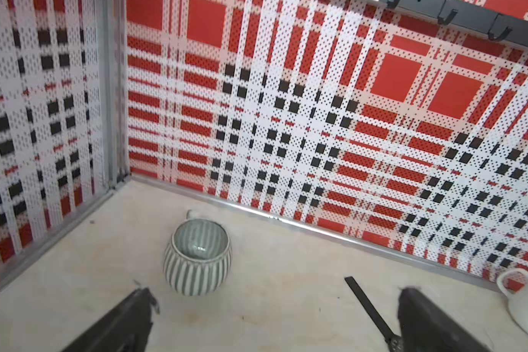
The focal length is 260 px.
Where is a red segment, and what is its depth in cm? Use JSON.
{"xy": [456, 92], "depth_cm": 47.2}
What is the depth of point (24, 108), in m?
0.374
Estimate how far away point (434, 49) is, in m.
0.445
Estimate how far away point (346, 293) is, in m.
0.464
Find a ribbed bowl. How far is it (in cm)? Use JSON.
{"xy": [202, 240], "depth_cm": 42.4}
